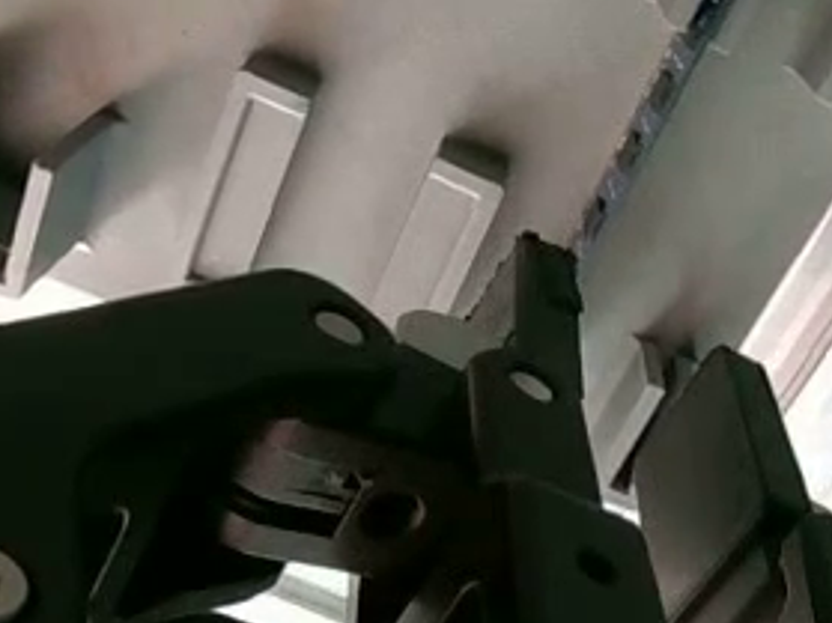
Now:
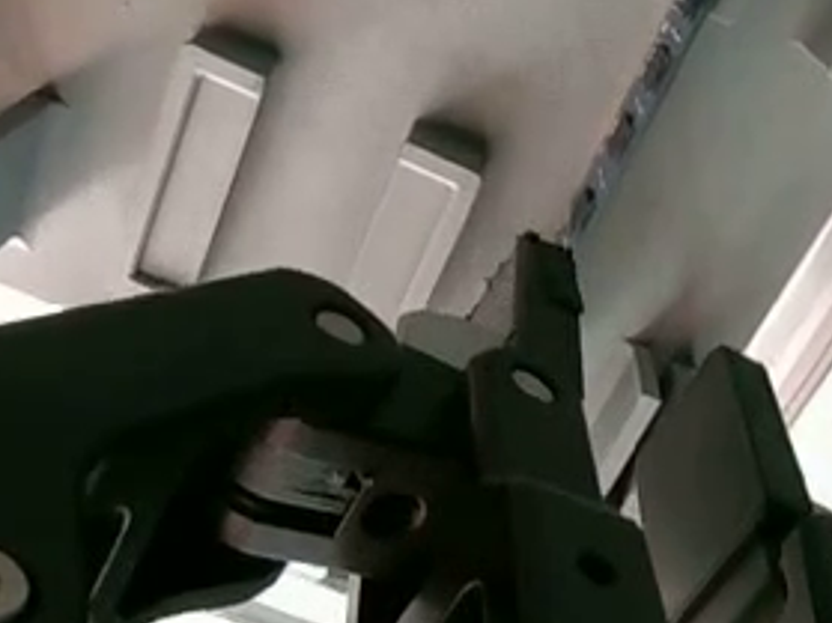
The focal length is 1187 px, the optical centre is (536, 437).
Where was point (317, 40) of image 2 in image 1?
[355, 65]
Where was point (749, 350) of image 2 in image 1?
[747, 346]
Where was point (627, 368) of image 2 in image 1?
[634, 360]
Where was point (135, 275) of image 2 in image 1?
[189, 277]
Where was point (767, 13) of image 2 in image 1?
[761, 41]
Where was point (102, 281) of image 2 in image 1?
[157, 282]
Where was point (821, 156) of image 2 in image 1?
[810, 169]
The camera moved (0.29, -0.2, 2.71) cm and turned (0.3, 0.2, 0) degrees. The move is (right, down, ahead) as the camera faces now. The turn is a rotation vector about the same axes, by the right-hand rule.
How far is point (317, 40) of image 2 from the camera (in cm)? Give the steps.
In image 1: (355, 65)
Lens distortion: small
Corrected for the turn = (355, 65) rotated by (-0.3, -0.2, 0) degrees = (351, 72)
Disparity in x = 351 - 317 = 34 px
Pixels from centre = 351 - 536 = -185 px
Depth = (focal length * move right - pixels from centre * move ahead) / disparity = (1187 * 0.29 - (-185) * 2.71) / 34 = (344.23 - (-501.35)) / 34 = 845.58 / 34 = 24.9 cm
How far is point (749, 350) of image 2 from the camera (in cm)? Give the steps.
In image 1: (747, 346)
Lens distortion: small
Corrected for the turn = (747, 346) rotated by (-0.3, -0.2, 0) degrees = (743, 352)
Disparity in x = 743 - 749 = -6 px, too small to triangulate
Depth ~ 28.1 cm
